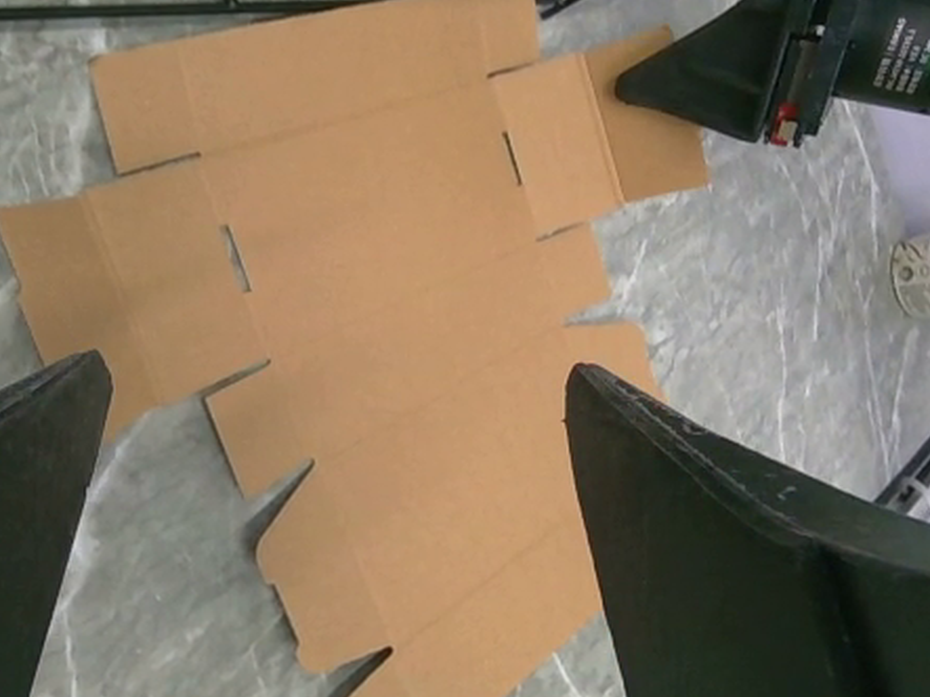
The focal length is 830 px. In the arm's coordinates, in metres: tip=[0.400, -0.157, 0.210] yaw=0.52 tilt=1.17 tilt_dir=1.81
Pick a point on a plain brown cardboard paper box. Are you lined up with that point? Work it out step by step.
Plain brown cardboard paper box: at (397, 192)
Going straight down, the gripper lands at: (69, 411)
Offset right in the image ≈ 0.148 m
Offset up in the image ≈ 0.112 m
Image right, in the arm's axes = (cos(yaw), sin(yaw)) = (cos(0.52), sin(0.52)) = (0.868, 0.497)
Image up, in the arm's axes = (-sin(yaw), cos(yaw)) = (-0.497, 0.868)
Move = offset right × image right + offset up × image up = 0.148 × (0.868, 0.497) + 0.112 × (-0.497, 0.868) = (0.073, 0.171) m
Goal = tip + move = (0.400, -0.157) + (0.073, 0.171) = (0.473, 0.014) m
Distance to move = √(0.073² + 0.171²) = 0.186 m
Lined up (within 0.02 m)? 0.186 ≥ 0.02, so no
